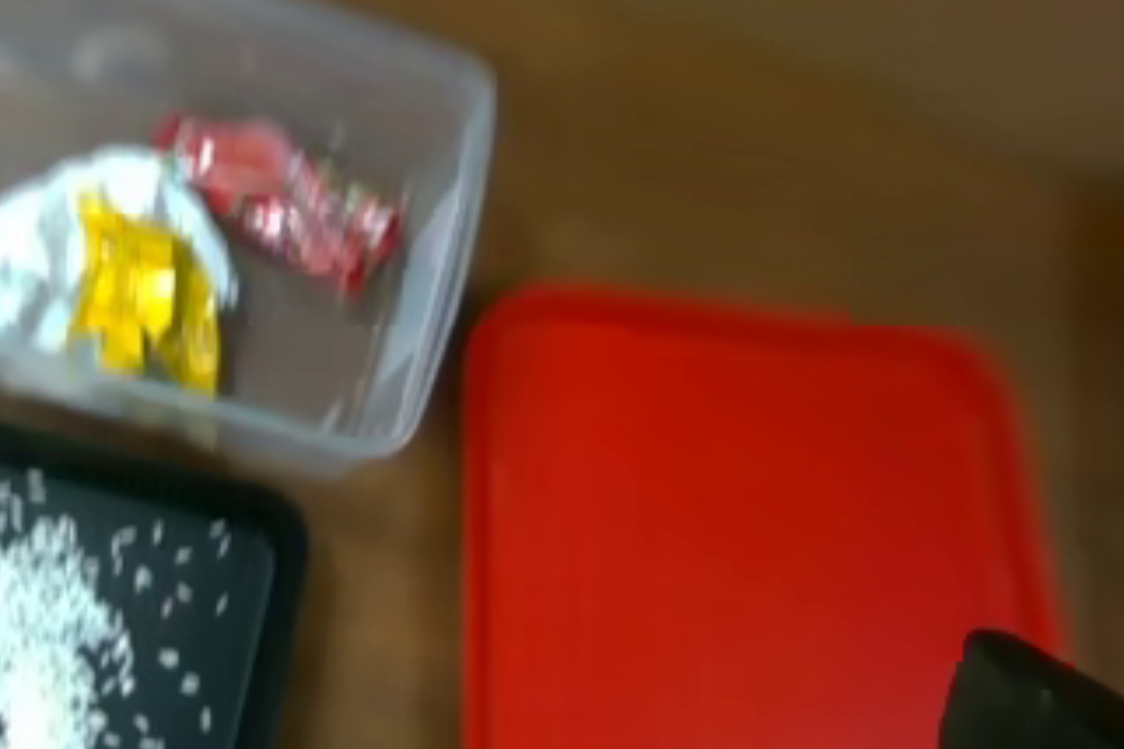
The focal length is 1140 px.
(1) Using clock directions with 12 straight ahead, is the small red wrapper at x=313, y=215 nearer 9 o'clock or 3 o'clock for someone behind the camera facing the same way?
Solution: 9 o'clock
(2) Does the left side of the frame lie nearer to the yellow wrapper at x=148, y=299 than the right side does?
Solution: Yes
